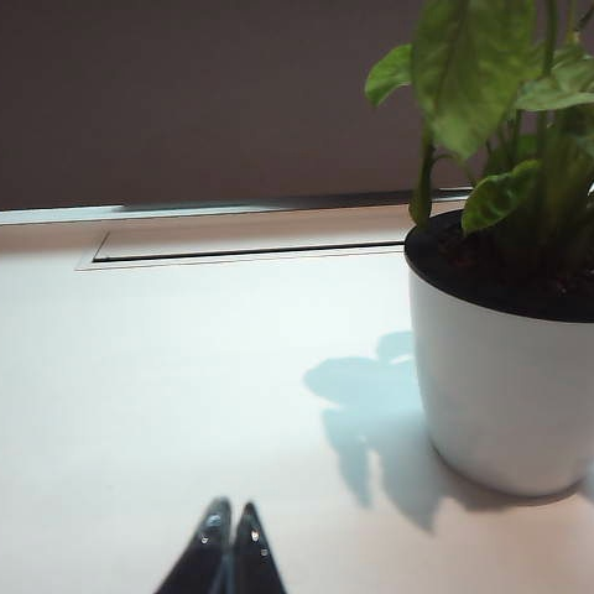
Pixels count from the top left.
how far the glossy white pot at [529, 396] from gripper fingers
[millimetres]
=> roughly 201 mm
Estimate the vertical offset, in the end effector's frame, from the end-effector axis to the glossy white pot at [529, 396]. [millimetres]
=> down 85 mm
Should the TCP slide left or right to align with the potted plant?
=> right
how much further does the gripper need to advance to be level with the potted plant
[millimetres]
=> roughly 146 mm
